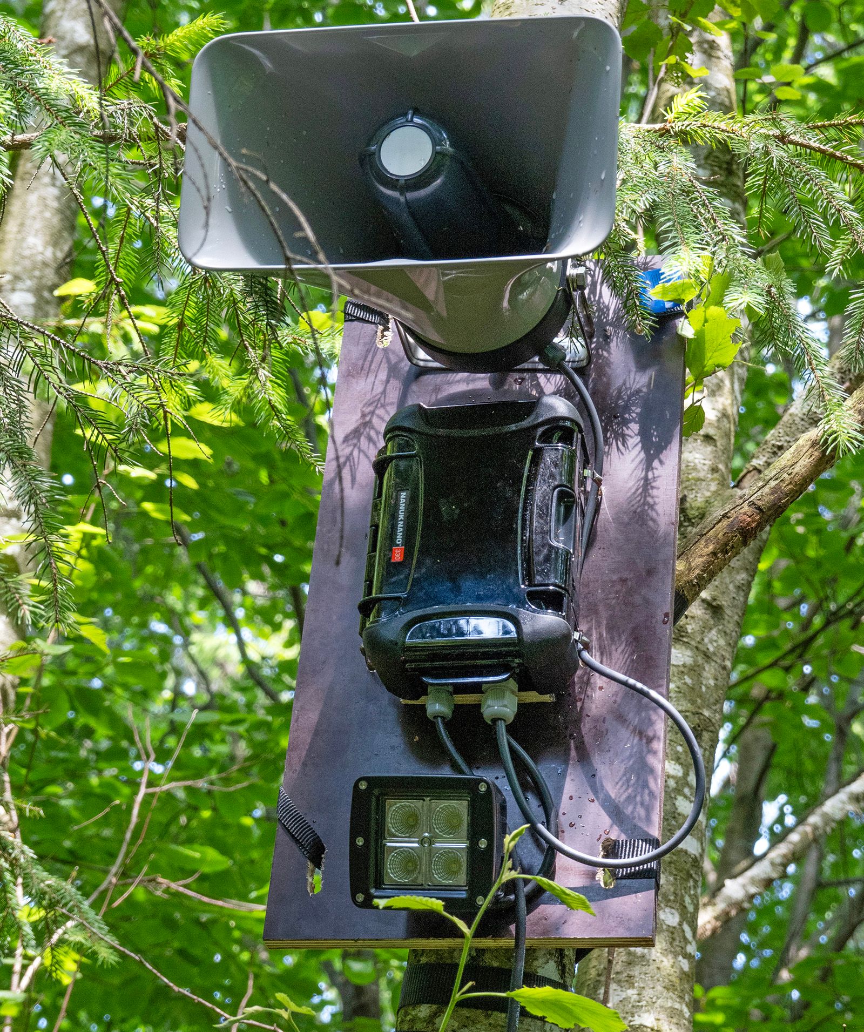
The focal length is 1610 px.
camera to the gray speaker horn distance pls
Around 0.877 meters.
How far does the camera sit from the purple-stained board at <564, 730>?
Around 0.890 meters.
The light housing at <426, 839> is how far from the spot at <493, 453>?
Around 0.221 meters.
Work out how far the light housing is from the camera's viewpoint.
Around 0.833 meters.
The purple-stained board at <564, 730> is how far from the black plastic case at <475, 546>?
Around 0.112 meters.
If I'm looking through this camera, how far away is the black plastic case?
Around 0.891 meters.
Based on this photo, what's the distance between the gray speaker horn at <411, 170> and the spot at <443, 736>?
Around 0.307 meters.
The spot at <443, 736> is how far from the camera?
Around 0.874 meters.
